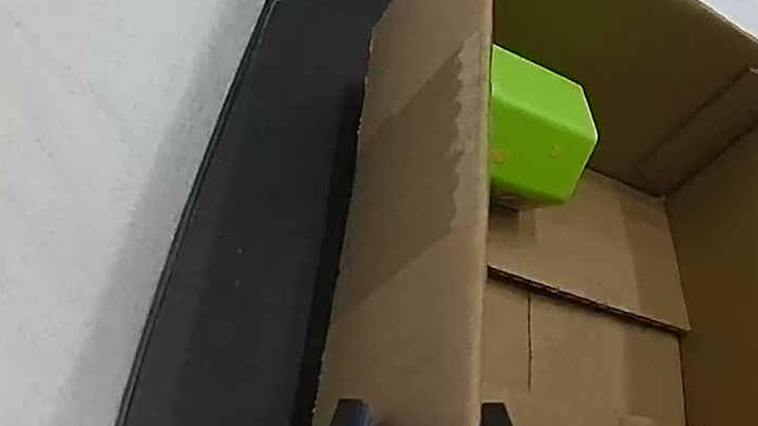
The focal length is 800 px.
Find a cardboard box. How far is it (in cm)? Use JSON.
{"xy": [684, 321], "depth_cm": 31.0}
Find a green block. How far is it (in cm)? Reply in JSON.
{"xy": [541, 119], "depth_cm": 25.9}
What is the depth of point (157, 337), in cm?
21.9
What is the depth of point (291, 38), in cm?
30.5
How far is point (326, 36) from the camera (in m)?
0.316
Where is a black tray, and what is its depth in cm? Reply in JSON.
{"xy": [227, 360], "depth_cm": 22.8}
